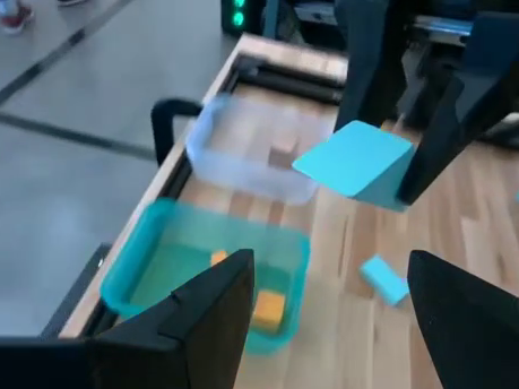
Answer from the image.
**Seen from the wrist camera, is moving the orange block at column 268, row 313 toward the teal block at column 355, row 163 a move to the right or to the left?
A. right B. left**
A

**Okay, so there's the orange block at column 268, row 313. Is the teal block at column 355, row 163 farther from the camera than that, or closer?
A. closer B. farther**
A

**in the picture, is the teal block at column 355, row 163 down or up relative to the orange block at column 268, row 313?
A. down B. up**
B

